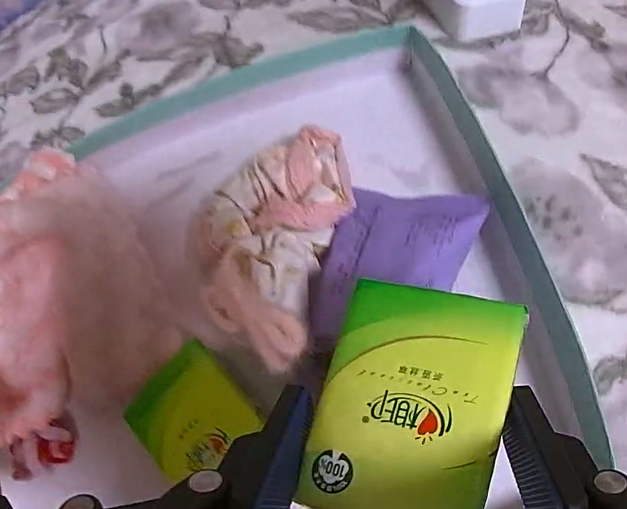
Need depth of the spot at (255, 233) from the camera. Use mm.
166 mm.
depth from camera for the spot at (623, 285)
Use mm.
161 mm.
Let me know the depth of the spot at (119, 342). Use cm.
15.5 cm.
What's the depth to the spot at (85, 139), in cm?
21.9 cm.
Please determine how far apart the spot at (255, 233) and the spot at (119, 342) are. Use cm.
6.6 cm.
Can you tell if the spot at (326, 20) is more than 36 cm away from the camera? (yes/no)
No.
